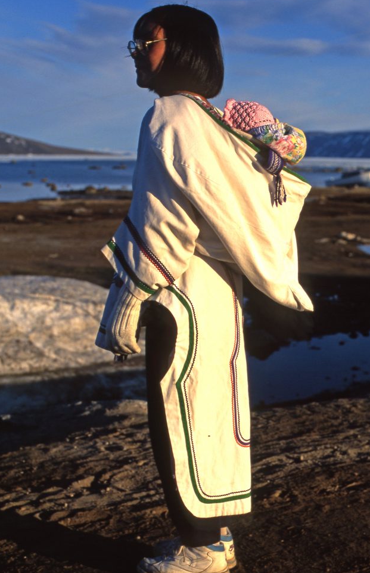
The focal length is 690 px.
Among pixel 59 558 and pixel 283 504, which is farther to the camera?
pixel 283 504

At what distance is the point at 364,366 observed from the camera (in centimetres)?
662

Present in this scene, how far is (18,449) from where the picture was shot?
4142 mm

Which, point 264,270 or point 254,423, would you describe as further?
point 254,423

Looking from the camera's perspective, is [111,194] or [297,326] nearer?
[297,326]

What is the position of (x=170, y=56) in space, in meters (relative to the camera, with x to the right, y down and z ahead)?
(-0.05, -0.72, 2.16)

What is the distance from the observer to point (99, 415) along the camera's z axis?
16.1 feet

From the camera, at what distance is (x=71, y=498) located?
130 inches

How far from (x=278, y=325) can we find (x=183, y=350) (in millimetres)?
6000

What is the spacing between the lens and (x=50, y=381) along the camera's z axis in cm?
619

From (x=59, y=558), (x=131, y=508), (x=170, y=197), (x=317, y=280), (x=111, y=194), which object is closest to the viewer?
(x=170, y=197)

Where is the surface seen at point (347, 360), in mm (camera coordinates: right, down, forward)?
(1616, 737, 6838)

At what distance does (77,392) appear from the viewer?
6.05 metres

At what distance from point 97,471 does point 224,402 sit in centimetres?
157

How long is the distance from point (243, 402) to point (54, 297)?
4838 millimetres

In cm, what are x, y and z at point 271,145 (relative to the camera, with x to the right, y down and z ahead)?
(27, -44, 216)

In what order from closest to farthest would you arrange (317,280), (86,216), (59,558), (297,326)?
(59,558)
(297,326)
(317,280)
(86,216)

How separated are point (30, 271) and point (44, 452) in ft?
23.2

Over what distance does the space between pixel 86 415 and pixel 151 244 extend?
3081mm

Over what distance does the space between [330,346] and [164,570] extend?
17.0ft

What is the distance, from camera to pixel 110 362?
267 inches

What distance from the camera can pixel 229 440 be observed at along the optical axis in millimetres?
2356

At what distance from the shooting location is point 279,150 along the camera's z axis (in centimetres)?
217
